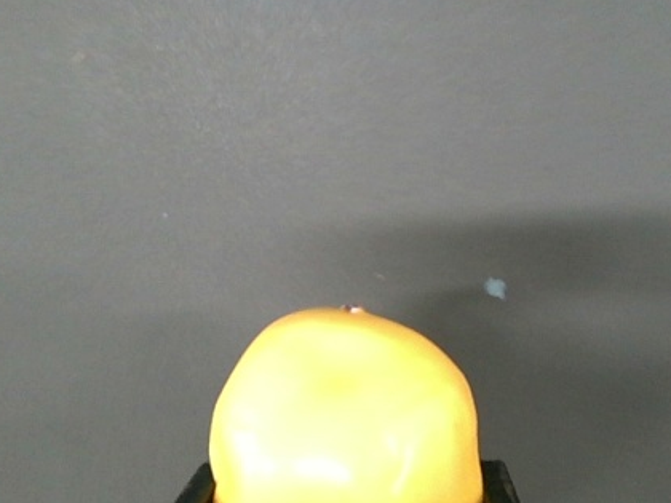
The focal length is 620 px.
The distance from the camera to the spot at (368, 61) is twenty-two centimetres.
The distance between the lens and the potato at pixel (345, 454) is twelve centimetres.
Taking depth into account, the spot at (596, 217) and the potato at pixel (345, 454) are fourteen centimetres apart.
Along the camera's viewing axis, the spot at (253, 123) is twenty-three centimetres out.
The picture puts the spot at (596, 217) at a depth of twenty-one centimetres.
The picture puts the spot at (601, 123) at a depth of twenty-one centimetres.
